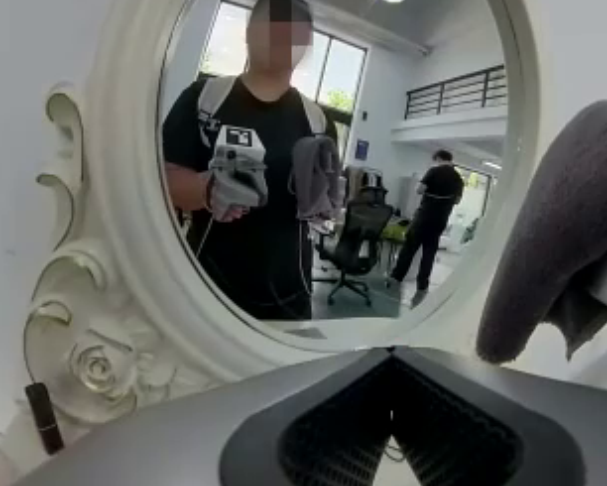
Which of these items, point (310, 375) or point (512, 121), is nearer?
point (310, 375)

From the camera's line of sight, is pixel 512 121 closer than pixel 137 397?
No

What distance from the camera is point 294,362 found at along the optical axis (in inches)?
12.46

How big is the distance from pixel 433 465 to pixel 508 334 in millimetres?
76

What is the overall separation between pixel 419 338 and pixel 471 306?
0.084 metres

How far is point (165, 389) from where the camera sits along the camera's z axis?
0.286m

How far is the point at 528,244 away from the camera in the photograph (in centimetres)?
10.3

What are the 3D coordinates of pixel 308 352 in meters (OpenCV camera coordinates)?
(0.002, 0.123, 0.337)

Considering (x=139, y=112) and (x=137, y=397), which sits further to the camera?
(x=137, y=397)

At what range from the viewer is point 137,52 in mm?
201

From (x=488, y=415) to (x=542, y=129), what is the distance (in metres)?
0.431

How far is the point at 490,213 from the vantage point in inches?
14.91

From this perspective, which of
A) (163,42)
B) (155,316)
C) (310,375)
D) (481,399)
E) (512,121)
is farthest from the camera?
(512,121)

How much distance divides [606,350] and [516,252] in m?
1.131

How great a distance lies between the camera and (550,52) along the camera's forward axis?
0.914ft

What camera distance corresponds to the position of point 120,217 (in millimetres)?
232

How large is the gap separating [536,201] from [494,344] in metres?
0.076

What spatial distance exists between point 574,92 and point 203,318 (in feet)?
1.973

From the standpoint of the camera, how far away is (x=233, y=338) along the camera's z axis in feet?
0.931

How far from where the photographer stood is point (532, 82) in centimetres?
29.9

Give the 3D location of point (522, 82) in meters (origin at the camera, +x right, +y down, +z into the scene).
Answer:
(0.303, -0.231, 0.311)

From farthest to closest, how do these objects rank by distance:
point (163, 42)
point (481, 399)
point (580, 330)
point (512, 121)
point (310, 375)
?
point (512, 121) → point (163, 42) → point (580, 330) → point (310, 375) → point (481, 399)

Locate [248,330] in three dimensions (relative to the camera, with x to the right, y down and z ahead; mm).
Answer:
(-56, 88, 310)
